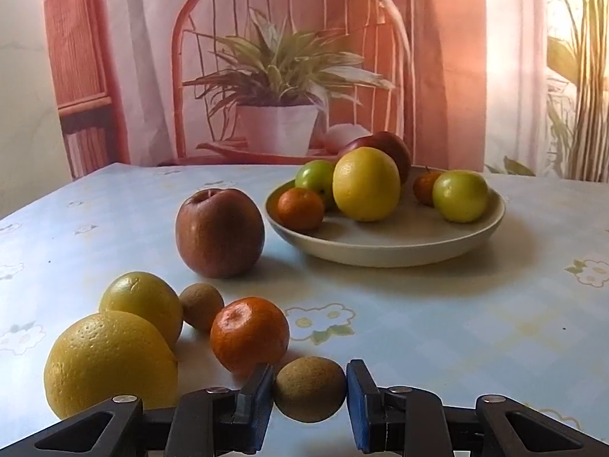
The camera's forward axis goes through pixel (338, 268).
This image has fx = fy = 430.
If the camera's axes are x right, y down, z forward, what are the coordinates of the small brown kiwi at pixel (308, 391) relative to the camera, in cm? (-0.1, 3.6, 12.6)
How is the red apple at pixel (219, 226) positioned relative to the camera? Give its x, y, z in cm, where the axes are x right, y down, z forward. (-5.8, -2.9, 26.8)
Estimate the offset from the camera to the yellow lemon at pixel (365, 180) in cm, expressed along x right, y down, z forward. (4.1, -6.9, 31.8)
